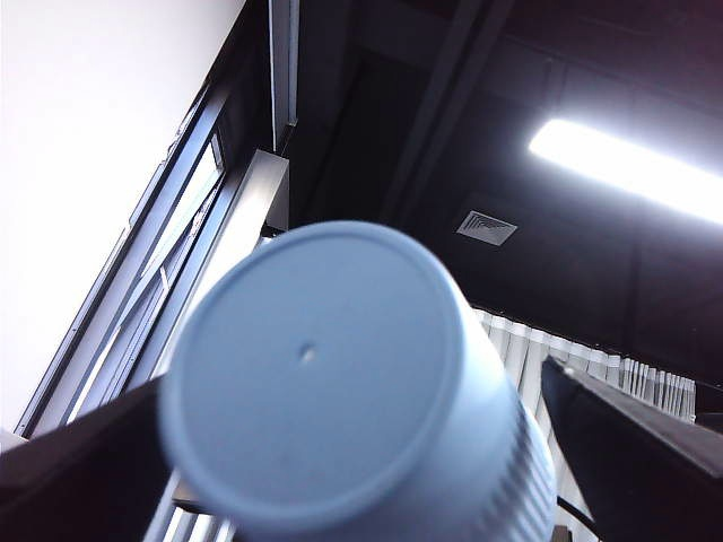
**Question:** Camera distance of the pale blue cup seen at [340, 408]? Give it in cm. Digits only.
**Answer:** 8.4

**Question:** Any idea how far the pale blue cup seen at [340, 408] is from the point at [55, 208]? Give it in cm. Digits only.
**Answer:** 137.1

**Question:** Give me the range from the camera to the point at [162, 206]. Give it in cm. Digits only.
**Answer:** 231.8

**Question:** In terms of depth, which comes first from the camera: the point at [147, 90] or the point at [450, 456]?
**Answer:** point at [450, 456]

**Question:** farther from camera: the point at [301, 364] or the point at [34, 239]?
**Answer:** point at [34, 239]

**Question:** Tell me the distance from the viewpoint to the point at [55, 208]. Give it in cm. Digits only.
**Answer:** 122.5

